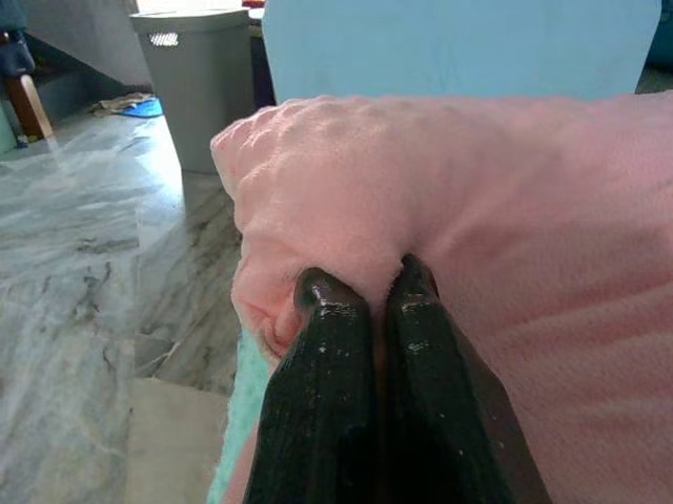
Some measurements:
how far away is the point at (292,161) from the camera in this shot 11.8 cm
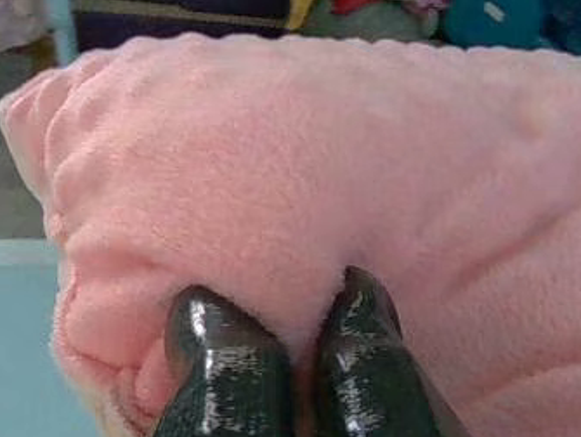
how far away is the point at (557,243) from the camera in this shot 12.4 cm
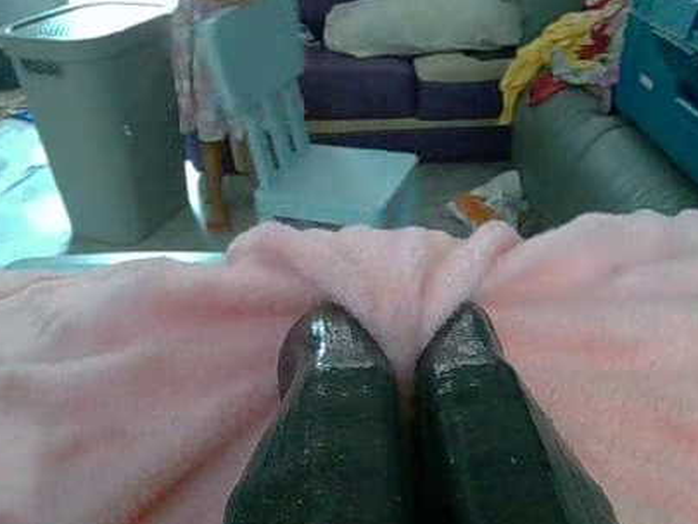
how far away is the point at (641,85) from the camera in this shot 121.1 cm
